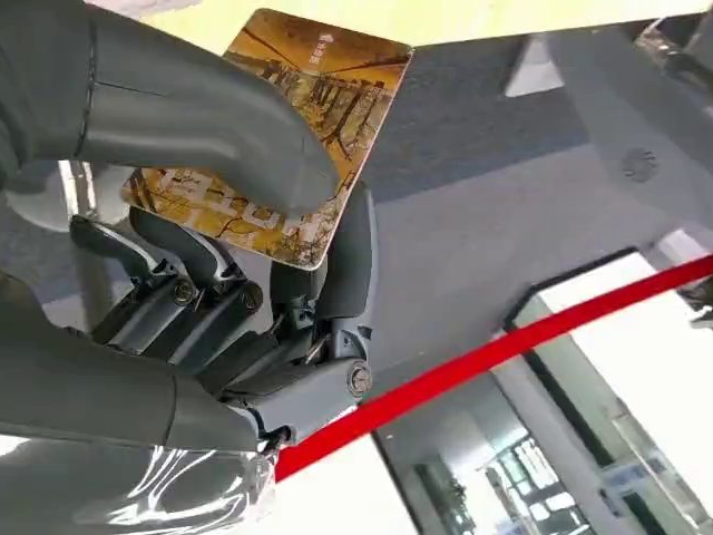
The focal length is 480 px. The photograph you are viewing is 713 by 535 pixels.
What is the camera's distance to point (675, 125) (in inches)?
49.52

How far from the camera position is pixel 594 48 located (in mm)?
1392

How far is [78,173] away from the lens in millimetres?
1129

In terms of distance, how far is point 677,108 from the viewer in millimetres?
1294

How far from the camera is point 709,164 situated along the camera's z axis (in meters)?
1.18

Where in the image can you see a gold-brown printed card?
[311, 112]
